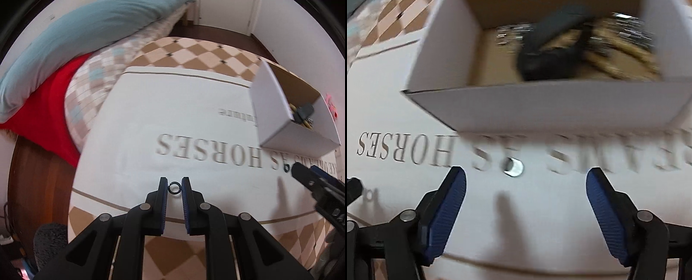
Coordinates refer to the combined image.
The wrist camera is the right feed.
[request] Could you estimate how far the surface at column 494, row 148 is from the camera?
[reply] 17.4 centimeters
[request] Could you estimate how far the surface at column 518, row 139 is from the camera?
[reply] 17.1 centimeters
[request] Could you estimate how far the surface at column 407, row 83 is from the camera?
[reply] 12.3 centimeters
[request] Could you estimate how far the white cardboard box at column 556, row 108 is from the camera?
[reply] 12.6 centimeters
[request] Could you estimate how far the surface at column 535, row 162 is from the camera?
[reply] 16.2 centimeters
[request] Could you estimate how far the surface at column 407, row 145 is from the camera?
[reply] 19.8 centimeters
